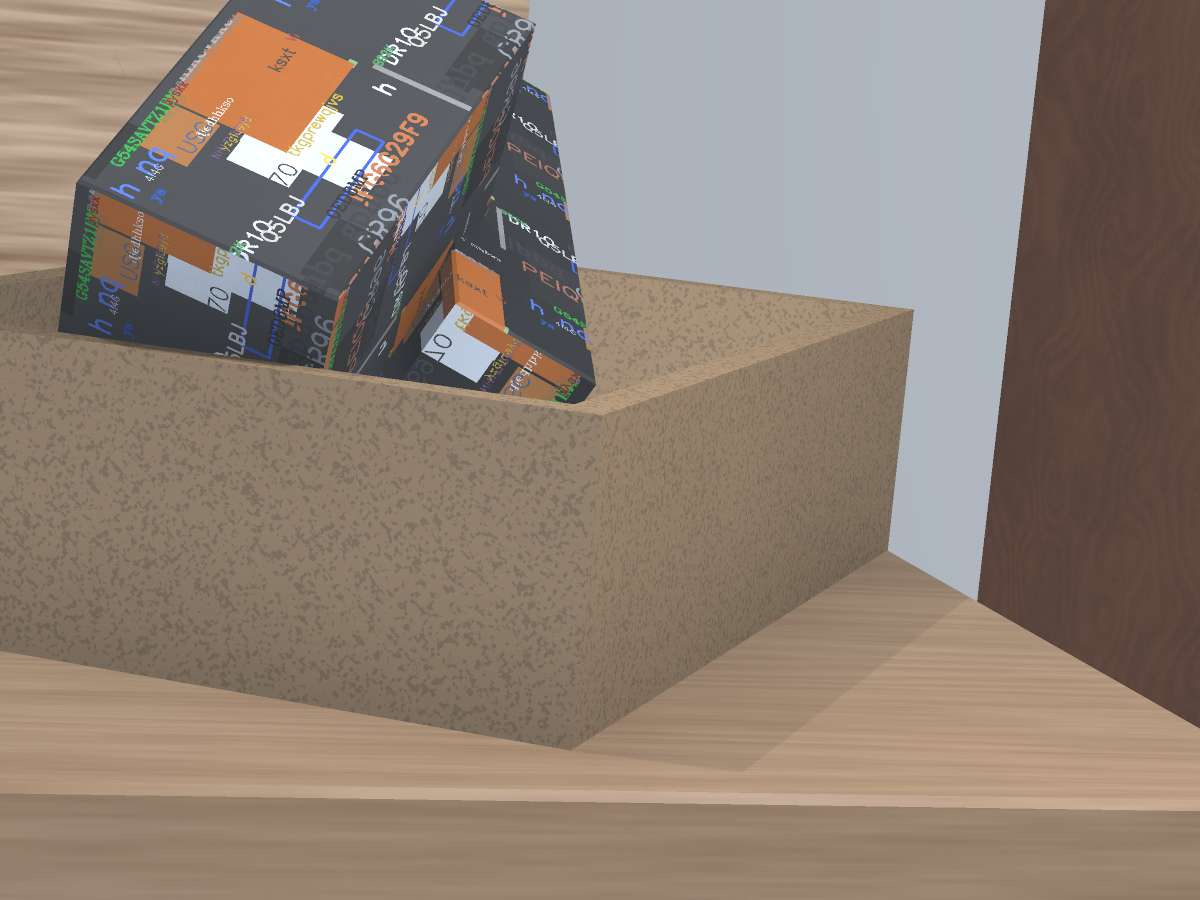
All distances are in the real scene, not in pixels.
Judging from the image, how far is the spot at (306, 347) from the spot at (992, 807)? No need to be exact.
Just about 7in.
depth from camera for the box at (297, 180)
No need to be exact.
Around 29in.
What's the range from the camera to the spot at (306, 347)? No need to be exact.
29in, roughly.
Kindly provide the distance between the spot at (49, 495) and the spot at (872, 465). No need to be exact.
Estimated: 12in.
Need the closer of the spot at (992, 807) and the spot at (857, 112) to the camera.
That's the spot at (992, 807).
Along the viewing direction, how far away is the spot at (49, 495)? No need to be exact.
29in or so.
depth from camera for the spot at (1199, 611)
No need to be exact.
50in from the camera.
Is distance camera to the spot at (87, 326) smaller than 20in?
No.
